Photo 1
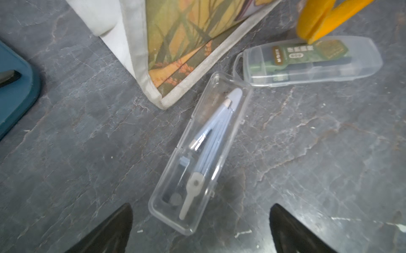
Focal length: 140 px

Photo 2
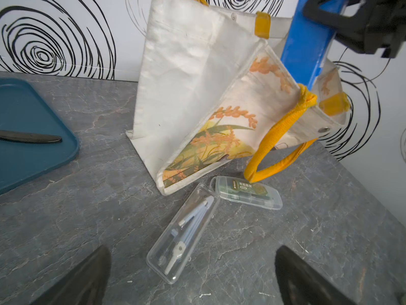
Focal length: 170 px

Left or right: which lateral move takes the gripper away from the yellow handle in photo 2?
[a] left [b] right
a
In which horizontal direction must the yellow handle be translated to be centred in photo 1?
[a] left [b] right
a
